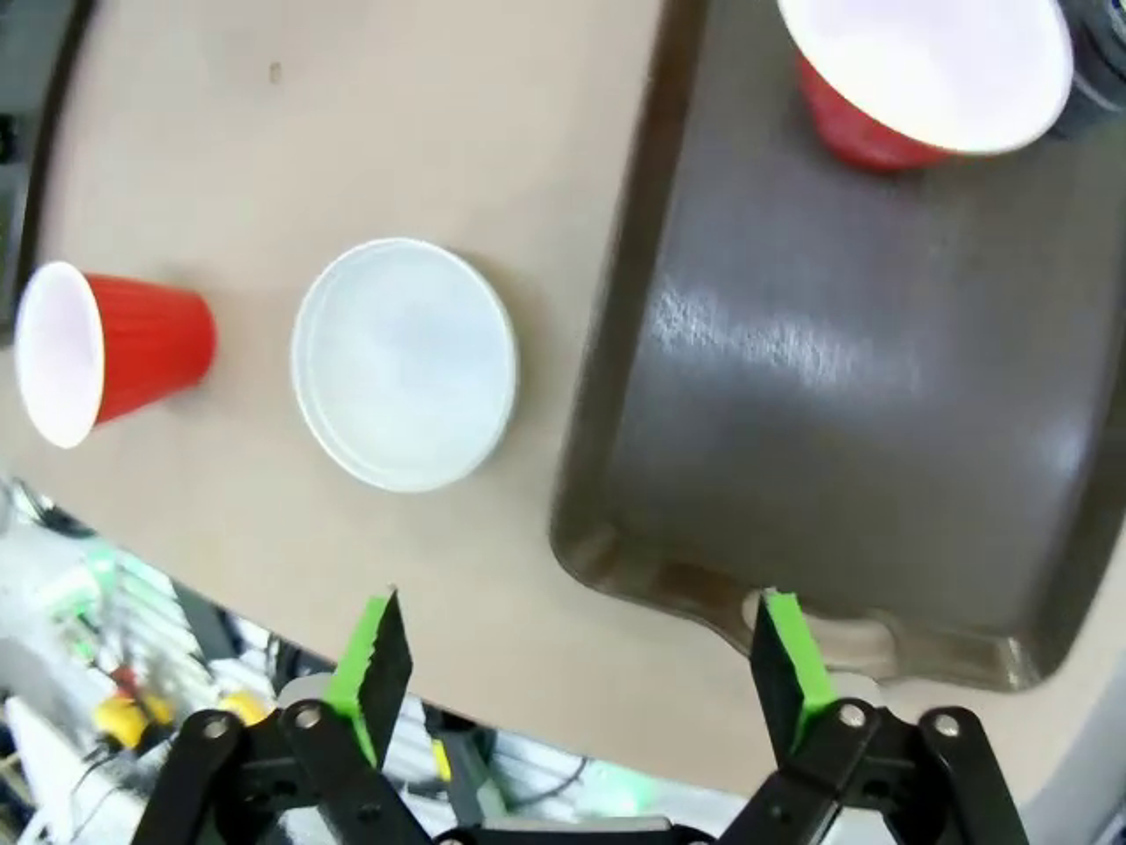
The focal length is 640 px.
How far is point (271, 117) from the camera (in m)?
0.321
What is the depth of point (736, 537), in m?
0.302
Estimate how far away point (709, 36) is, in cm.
25.8
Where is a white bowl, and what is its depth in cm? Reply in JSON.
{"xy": [405, 365], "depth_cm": 32.7}
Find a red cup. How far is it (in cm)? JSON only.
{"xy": [108, 344], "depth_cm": 25.6}
